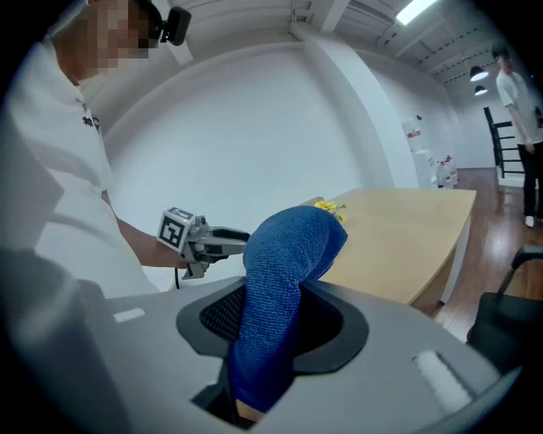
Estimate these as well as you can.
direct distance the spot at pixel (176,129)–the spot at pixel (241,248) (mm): 1385
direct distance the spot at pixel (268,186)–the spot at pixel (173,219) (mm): 915
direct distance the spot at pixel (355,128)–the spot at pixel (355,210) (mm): 1011
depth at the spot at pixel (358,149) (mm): 1111
